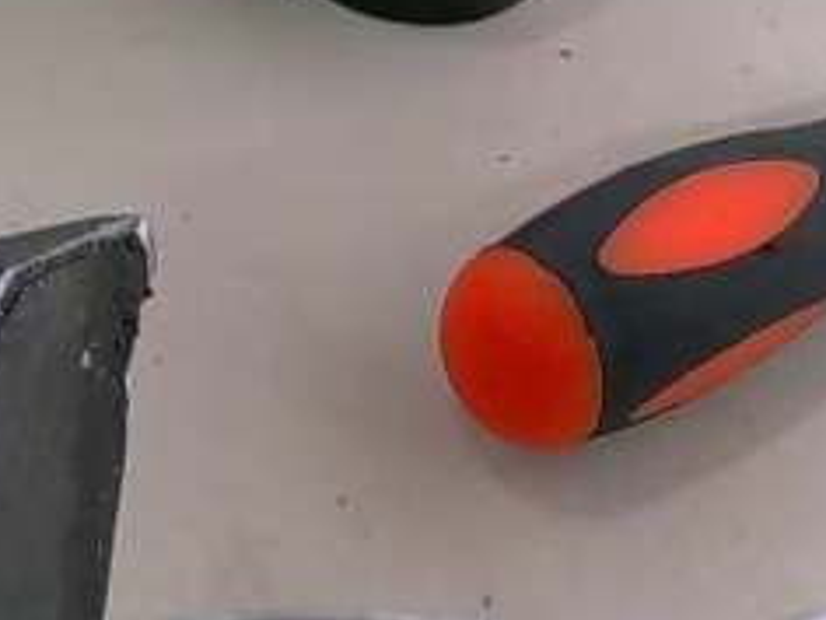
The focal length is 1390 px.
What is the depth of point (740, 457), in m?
0.164
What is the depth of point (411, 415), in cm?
15.6
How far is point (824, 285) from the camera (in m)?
0.163
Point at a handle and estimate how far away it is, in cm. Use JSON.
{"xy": [733, 257], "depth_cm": 15.4}
